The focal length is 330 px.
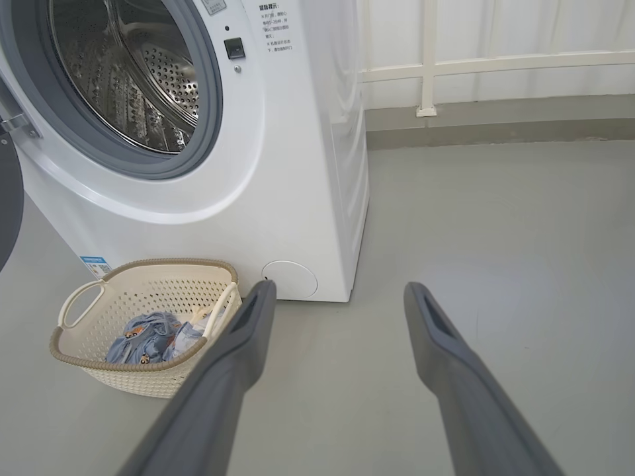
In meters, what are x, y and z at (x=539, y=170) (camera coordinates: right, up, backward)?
(0.616, 0.187, -0.885)

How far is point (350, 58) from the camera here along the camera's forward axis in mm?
565

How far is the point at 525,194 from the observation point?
810 millimetres

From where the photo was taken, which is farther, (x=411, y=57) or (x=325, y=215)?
(x=411, y=57)

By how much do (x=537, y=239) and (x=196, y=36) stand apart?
0.713 m

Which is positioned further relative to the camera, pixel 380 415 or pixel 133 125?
pixel 133 125

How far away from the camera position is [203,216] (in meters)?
0.543

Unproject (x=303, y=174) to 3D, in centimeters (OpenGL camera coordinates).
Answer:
(-1.9, 8.6, -44.2)

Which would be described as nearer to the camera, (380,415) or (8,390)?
(380,415)

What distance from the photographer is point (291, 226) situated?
19.96 inches

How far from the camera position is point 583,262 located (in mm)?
604

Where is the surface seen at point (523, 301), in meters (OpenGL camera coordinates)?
(0.360, -0.112, -0.561)

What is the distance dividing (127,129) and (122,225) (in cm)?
16.7

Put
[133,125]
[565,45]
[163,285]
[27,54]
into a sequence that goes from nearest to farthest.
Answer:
1. [27,54]
2. [133,125]
3. [163,285]
4. [565,45]

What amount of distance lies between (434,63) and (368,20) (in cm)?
24.8

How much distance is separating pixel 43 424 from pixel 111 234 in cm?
33.8

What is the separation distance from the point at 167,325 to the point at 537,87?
131.2cm

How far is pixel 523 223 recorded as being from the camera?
724 mm

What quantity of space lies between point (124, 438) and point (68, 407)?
5.80 inches

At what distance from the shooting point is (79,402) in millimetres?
565

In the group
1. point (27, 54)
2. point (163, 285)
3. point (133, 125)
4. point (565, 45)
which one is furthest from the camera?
point (565, 45)

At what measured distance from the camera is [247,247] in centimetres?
56.3

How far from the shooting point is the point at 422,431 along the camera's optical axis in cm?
43.1
